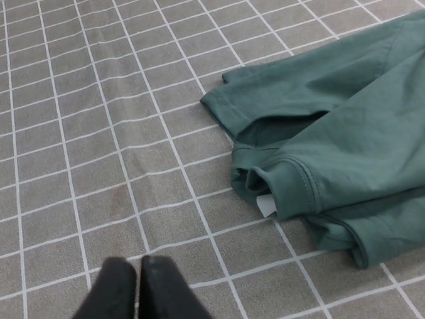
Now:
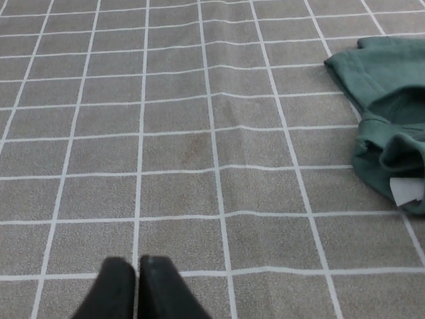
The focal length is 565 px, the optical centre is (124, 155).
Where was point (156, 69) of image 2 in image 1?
[72, 135]
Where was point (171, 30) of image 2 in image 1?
[76, 95]
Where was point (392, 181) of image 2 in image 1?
[258, 199]
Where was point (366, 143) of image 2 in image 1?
[238, 170]
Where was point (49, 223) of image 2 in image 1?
[21, 294]
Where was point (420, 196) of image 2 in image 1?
[275, 209]
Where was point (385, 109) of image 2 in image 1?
[247, 137]
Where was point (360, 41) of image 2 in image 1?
[223, 76]
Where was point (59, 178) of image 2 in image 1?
[19, 253]
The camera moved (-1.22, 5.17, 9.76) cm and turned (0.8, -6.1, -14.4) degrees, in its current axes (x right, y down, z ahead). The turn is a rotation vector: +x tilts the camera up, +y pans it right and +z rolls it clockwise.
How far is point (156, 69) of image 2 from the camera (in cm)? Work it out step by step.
In image 1: (72, 135)
Lens distortion: small
Without the rotation = (72, 135) rotated by (-0.8, 6.1, 14.4) degrees = (137, 138)
Parallax in y = 138 − 69 = 69 px
Pixels from centre = 138 − 155 = -17 px
Depth = (focal length × move down − pixels from centre × move ahead) ÷ parallax = (565 × 5.17 − (-17) × 9.76) ÷ 69 = (2921.05 − (-165.92)) ÷ 69 = 3086.97 ÷ 69 = 44.7 cm
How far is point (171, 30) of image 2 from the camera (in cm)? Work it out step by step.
In image 1: (76, 95)
Lens distortion: small
Without the rotation = (76, 95) rotated by (-0.8, 6.1, 14.4) degrees = (151, 100)
Parallax in y = 100 − 30 = 70 px
Pixels from centre = 100 − 155 = -55 px
Depth = (focal length × move down − pixels from centre × move ahead) ÷ parallax = (565 × 5.17 − (-55) × 9.76) ÷ 70 = (2921.05 − (-536.8)) ÷ 70 = 3457.85 ÷ 70 = 49.4 cm
